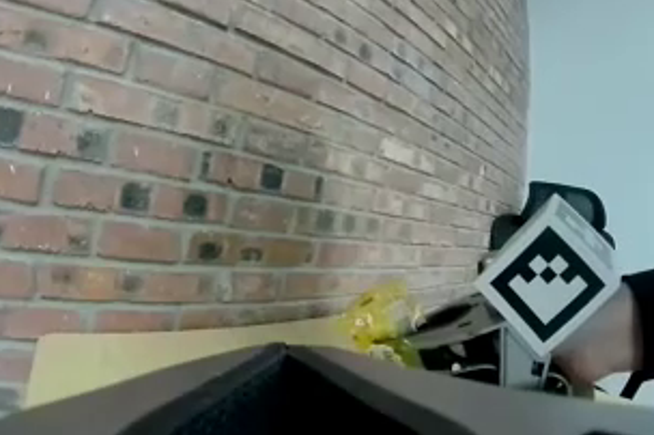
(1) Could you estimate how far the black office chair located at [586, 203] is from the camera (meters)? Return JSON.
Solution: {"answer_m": 0.964}
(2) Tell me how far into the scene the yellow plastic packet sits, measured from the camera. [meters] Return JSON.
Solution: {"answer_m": 0.268}
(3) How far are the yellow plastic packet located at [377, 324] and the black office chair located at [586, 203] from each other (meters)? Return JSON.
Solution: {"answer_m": 1.274}
